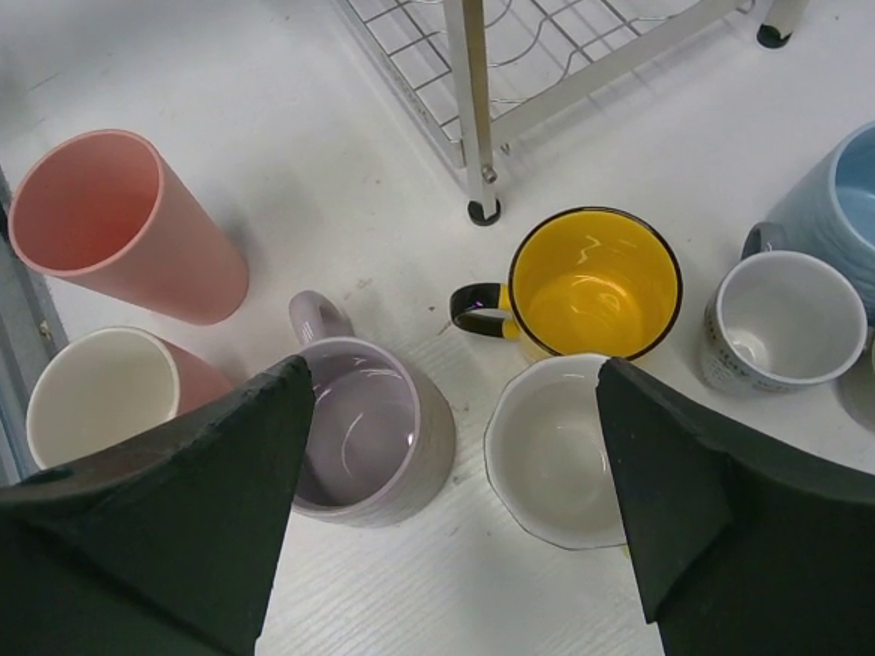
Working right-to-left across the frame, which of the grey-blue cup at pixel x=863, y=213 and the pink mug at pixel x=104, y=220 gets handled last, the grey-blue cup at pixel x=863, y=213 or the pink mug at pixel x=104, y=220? The pink mug
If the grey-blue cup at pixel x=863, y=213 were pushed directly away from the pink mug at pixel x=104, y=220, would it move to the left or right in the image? Right
